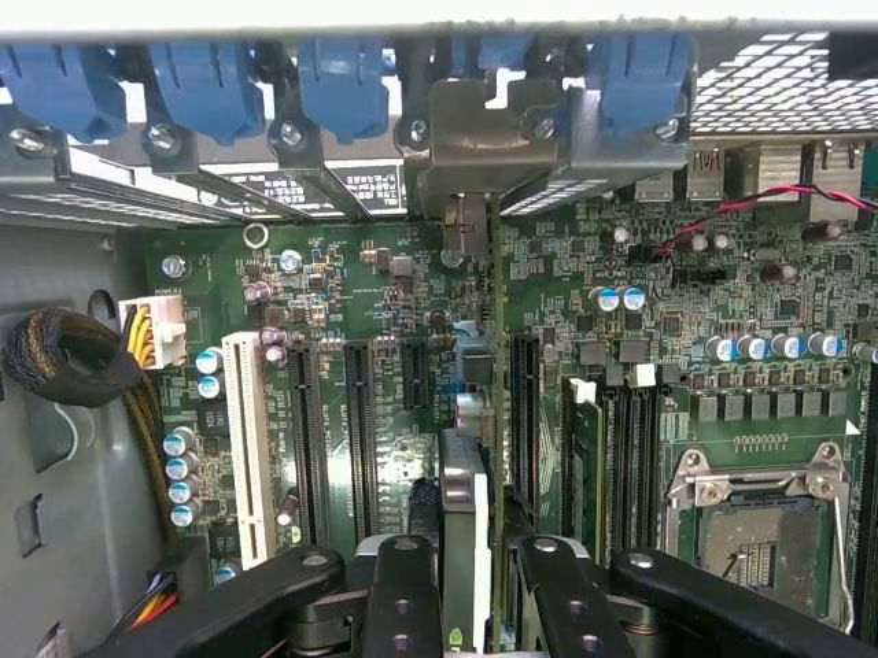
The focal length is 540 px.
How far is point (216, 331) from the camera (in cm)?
19.7
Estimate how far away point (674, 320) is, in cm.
20.5
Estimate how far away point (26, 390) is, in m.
0.143
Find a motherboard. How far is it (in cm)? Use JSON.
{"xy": [659, 343], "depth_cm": 20.6}
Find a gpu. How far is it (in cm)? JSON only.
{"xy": [464, 540], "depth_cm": 12.7}
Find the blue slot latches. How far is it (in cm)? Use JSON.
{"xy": [207, 91], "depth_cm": 7.2}
